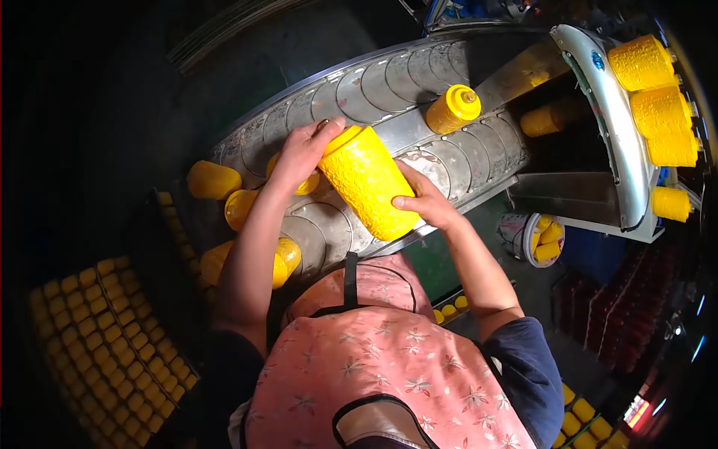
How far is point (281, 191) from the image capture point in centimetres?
26.7

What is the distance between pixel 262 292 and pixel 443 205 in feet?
0.934

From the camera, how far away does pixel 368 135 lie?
0.910 feet

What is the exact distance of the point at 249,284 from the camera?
260 millimetres

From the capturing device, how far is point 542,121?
1.615 feet

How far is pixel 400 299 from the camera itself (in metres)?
0.408

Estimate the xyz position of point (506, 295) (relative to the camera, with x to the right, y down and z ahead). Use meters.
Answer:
(0.221, 0.114, 0.313)

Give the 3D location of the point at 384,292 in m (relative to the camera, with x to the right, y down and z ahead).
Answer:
(0.027, 0.124, 0.411)

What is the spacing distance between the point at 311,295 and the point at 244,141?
1.491ft

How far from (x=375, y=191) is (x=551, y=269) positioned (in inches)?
75.56

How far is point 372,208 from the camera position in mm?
301

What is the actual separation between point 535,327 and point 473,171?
1.584ft

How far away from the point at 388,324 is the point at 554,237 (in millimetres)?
1275

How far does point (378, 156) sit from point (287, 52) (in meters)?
1.448

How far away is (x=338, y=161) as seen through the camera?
268 millimetres

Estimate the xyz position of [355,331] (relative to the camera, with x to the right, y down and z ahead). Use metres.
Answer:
(-0.017, 0.117, 0.233)

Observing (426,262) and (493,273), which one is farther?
(426,262)

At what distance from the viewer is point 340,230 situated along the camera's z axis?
59.1 centimetres

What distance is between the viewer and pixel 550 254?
3.484 feet
